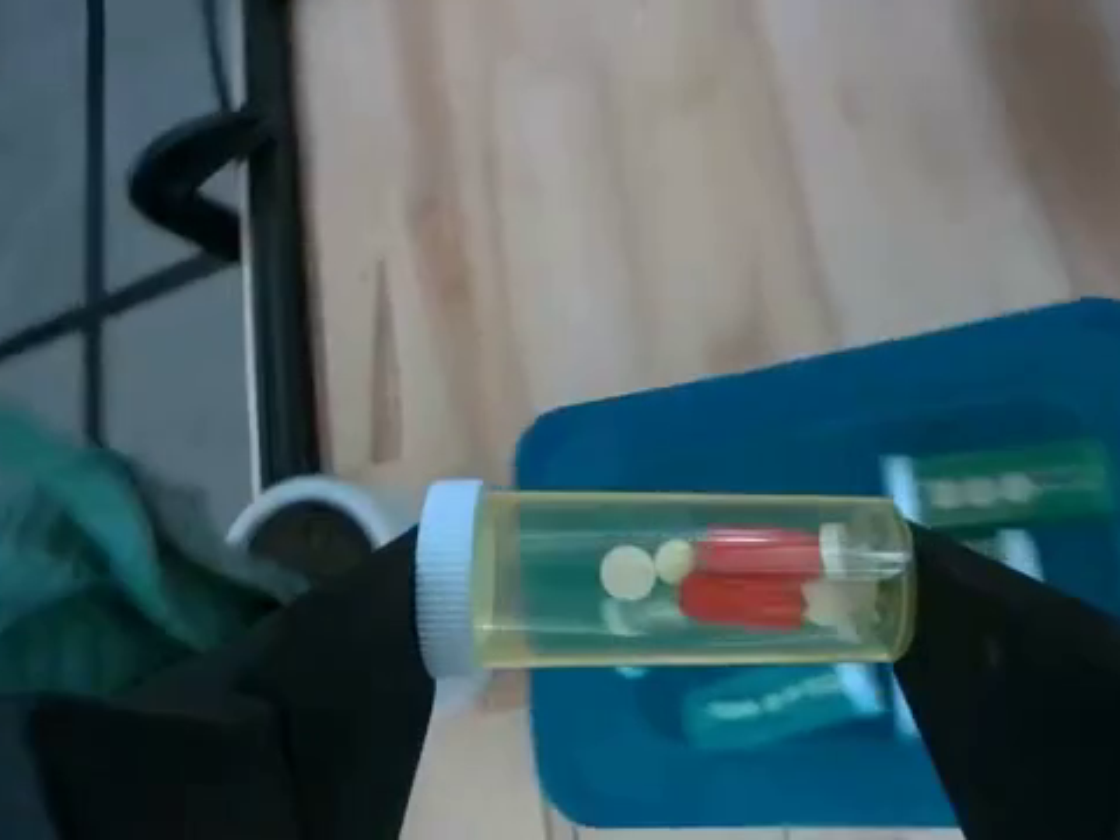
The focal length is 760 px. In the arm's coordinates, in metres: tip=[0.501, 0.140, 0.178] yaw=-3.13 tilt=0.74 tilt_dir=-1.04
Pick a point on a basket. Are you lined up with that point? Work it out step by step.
Basket: pixel (1111, 444)
Spot straight below the gripper: (671, 559)
Error right in the picture ~ 0.084 m
Error up in the picture ~ 0.044 m
Picture right, in the arm's axes = (cos(yaw), sin(yaw)) = (cos(-3.13), sin(-3.13)) = (-1.000, -0.012)
Picture up, in the arm's axes = (-sin(yaw), cos(yaw)) = (0.012, -1.000)
Move = error right * picture right + error up * picture up = 0.084 * (-1.000, -0.012) + 0.044 * (0.012, -1.000) = (-0.083, -0.045) m
New position = tip + move = (0.501, 0.140) + (-0.083, -0.045) = (0.418, 0.095) m
Length of the move = sqrt((-0.083)**2 + (-0.045)**2) = 0.094 m
Lined up (within 0.02 m)? 0.094 >= 0.02, so no
